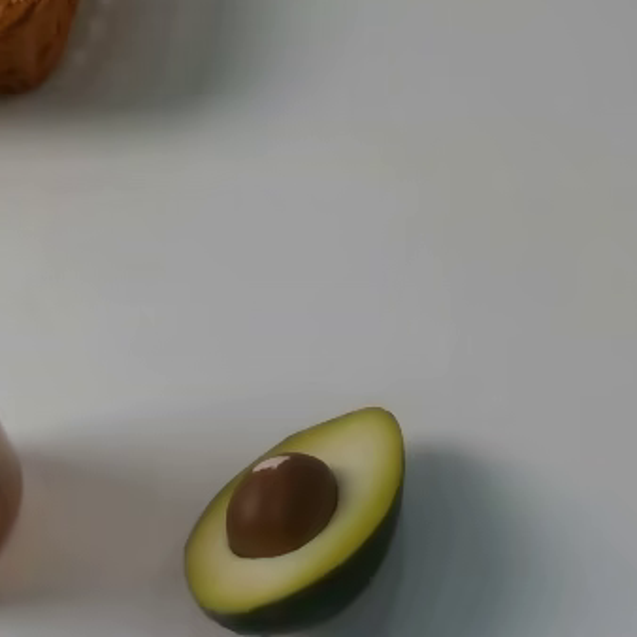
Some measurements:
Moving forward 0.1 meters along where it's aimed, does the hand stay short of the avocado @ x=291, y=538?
yes
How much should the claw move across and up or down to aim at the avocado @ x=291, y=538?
0.027 meters left, 0.157 meters down
